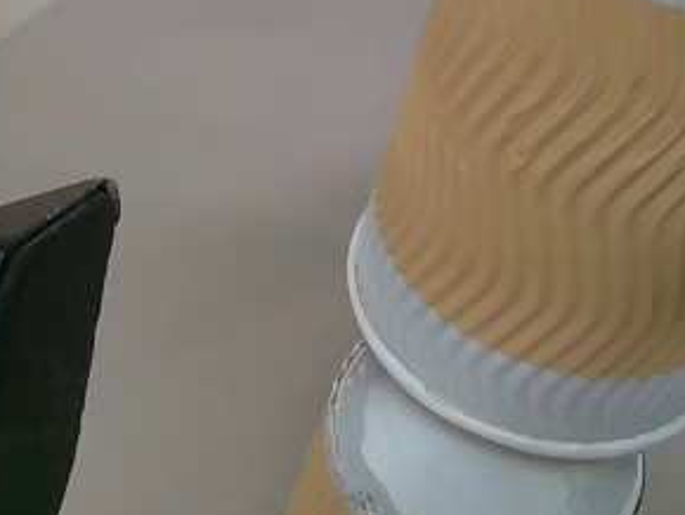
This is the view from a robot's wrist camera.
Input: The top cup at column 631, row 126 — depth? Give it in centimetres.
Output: 11.3 centimetres
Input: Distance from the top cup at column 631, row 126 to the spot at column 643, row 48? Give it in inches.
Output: 0.4 inches
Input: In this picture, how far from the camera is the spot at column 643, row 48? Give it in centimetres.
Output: 10.7 centimetres
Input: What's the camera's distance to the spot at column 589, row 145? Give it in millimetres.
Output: 116 millimetres
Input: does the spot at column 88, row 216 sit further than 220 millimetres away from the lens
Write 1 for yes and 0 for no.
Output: 0
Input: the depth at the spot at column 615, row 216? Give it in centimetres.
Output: 12.0 centimetres
